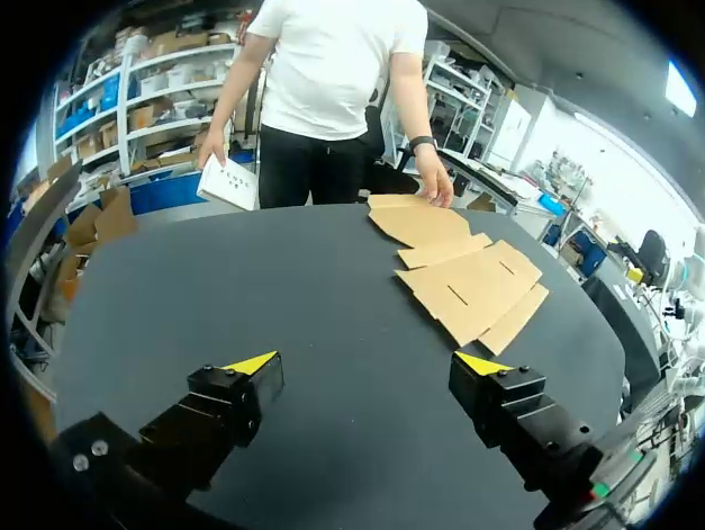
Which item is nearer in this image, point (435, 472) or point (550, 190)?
point (435, 472)

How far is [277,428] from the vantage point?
0.161 m

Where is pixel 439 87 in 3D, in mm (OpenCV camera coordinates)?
(1005, -2186, 2139)

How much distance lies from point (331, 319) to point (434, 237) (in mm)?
288

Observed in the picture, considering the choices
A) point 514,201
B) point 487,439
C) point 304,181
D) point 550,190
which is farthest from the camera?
point 550,190

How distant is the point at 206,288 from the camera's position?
0.832 ft

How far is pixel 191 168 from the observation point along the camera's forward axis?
5.327 feet

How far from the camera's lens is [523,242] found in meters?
0.587

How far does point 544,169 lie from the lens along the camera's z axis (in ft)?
10.334

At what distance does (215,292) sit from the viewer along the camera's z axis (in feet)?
0.835

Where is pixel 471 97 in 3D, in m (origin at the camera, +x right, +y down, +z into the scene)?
(1.604, -2.372, 2.375)

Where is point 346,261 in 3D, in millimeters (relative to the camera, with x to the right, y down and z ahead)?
(-8, -5, 346)

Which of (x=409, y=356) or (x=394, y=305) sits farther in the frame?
(x=394, y=305)

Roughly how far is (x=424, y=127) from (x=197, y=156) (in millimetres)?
2208

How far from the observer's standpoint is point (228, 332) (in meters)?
0.220

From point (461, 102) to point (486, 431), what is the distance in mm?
3691

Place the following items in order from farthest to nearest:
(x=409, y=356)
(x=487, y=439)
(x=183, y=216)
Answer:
(x=183, y=216) → (x=409, y=356) → (x=487, y=439)

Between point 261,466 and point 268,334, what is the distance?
0.136 m

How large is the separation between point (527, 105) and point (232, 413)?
5.094 meters

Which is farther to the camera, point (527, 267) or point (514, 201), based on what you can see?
point (514, 201)

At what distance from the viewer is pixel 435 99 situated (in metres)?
2.307

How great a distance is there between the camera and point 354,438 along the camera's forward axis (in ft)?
0.548

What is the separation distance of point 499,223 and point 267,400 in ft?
2.535
